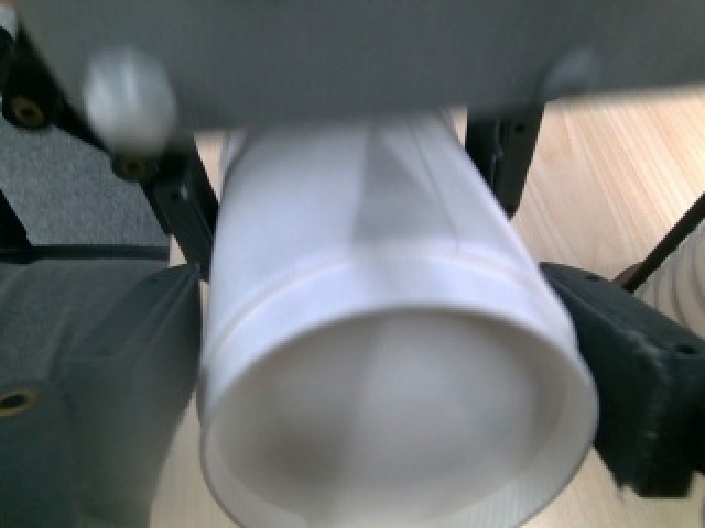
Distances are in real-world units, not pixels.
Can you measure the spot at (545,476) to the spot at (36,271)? 0.38 m
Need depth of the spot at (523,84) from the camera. 0.07 m
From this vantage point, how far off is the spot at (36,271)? 0.35 m
